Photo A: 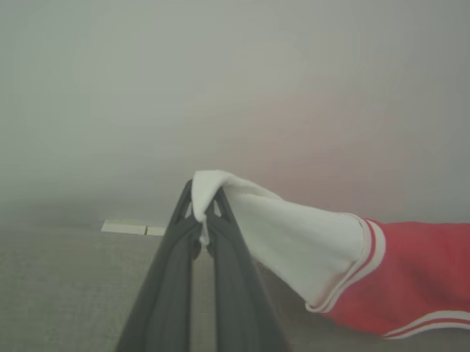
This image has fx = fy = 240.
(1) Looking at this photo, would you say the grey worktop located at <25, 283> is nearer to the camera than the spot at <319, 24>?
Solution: Yes
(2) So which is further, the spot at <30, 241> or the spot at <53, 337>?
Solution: The spot at <30, 241>
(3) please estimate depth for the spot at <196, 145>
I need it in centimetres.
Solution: 38.9 centimetres
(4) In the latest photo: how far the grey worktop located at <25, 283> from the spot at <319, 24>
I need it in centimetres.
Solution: 42.5 centimetres
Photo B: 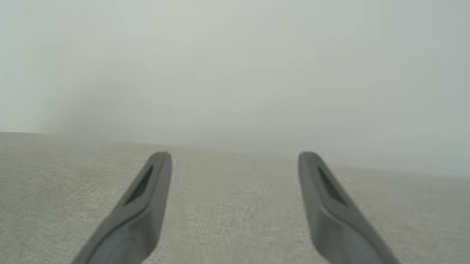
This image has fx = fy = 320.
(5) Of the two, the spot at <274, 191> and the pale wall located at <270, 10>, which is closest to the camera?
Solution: The spot at <274, 191>
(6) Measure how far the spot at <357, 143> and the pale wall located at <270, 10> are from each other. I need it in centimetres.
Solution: 27.6 centimetres
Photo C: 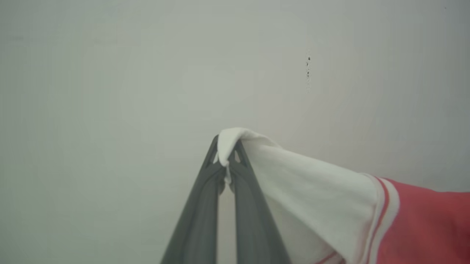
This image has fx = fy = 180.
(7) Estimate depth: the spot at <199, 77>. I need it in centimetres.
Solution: 38.4 centimetres
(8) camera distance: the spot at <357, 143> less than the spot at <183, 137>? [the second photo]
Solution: Yes
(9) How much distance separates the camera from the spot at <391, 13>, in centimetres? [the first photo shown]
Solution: 29.8 centimetres
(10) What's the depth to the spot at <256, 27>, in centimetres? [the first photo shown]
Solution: 29.7 centimetres
